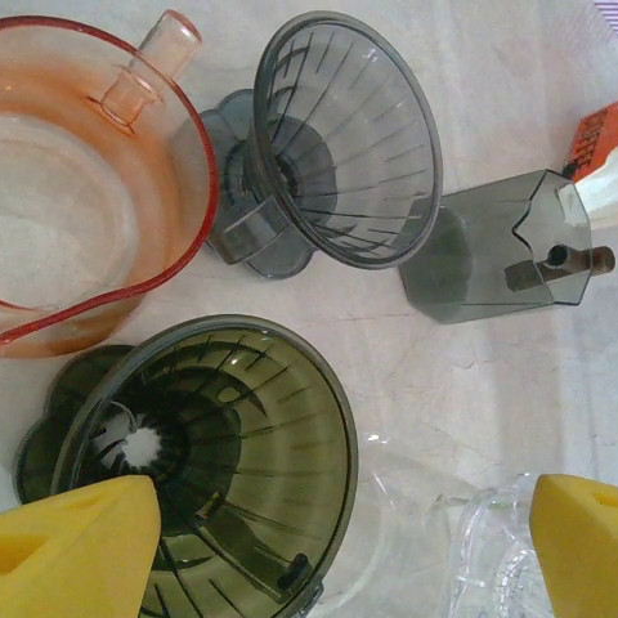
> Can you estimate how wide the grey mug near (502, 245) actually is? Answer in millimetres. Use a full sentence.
A gripper closing on the grey mug near (502, 245) needs an opening of about 78 millimetres.
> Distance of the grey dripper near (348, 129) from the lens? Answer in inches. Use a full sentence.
The camera is separated from the grey dripper near (348, 129) by 9.9 inches.
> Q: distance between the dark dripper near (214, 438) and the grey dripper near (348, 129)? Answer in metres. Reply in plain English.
Straight-line distance, the dark dripper near (214, 438) to the grey dripper near (348, 129): 0.160 metres.
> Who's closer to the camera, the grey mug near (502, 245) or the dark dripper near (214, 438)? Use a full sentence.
For the grey mug near (502, 245) versus the dark dripper near (214, 438), closer to the camera is the dark dripper.
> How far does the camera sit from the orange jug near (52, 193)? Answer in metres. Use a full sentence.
From the viewpoint of this photo, the orange jug near (52, 193) is 0.204 metres away.
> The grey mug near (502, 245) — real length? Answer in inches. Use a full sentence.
Based on the photo, the length of the grey mug near (502, 245) is estimated at 4.9 inches.
